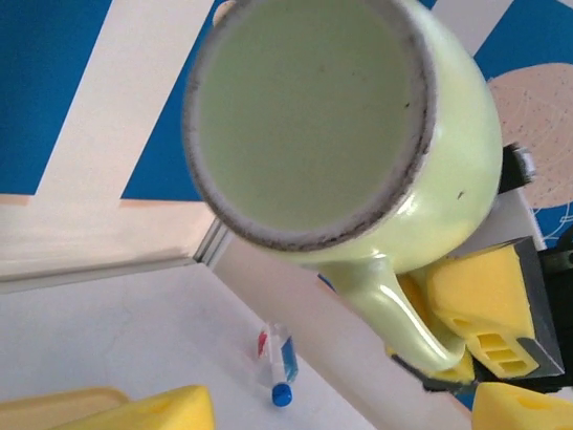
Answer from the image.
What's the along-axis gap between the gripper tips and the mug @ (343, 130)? about 1.8cm
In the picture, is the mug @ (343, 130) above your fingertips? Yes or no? yes
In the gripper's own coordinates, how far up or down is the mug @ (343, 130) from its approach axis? up: 5.8cm
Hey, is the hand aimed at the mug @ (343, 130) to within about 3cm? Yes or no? no
